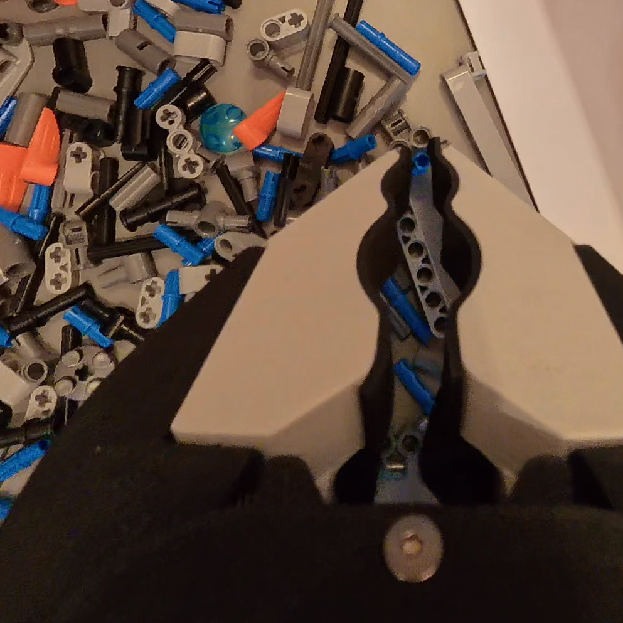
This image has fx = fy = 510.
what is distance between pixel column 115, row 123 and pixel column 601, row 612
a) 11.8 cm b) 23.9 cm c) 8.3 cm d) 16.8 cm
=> d) 16.8 cm
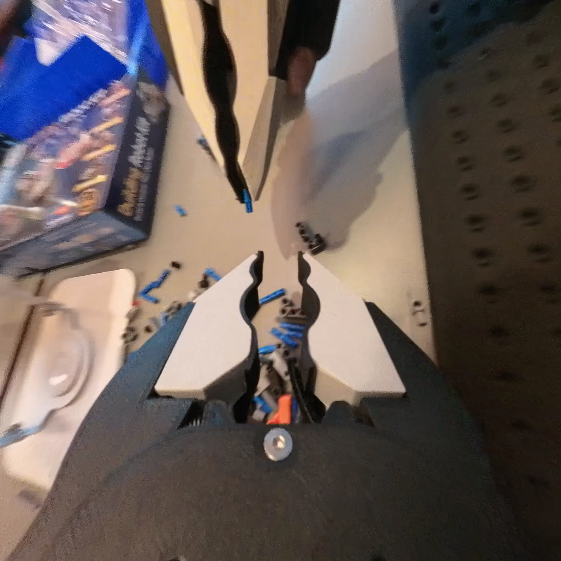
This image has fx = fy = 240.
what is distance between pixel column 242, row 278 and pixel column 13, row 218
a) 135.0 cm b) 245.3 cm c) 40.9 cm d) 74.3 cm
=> c) 40.9 cm
